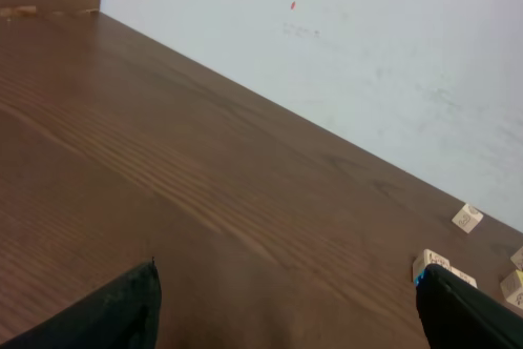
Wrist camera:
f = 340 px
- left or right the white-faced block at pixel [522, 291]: Right
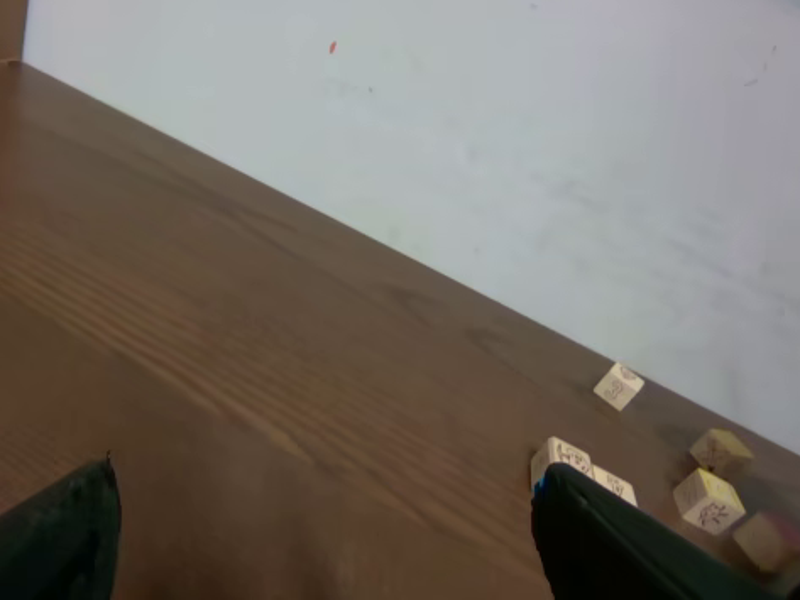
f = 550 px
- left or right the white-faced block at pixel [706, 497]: Right
